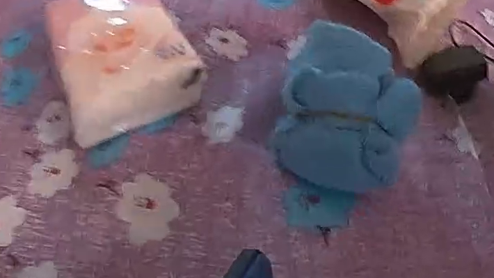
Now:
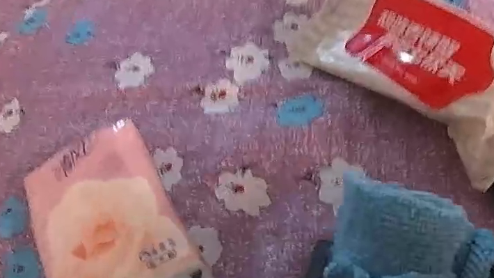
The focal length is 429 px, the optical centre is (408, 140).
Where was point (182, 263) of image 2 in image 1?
[189, 60]
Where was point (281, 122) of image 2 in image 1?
[262, 5]
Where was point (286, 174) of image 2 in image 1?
[262, 38]
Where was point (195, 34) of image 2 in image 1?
out of view
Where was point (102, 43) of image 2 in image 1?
out of view
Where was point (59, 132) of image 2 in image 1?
out of view
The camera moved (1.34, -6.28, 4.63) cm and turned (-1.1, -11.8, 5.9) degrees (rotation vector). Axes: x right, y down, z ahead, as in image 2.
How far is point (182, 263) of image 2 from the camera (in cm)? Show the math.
Match in image 1: (189, 60)
Lens distortion: too large to triangulate
Estimated depth ≈ 11.2 cm
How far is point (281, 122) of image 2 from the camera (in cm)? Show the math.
Match in image 1: (262, 5)
Lens distortion: too large to triangulate
Estimated depth ≈ 18.1 cm
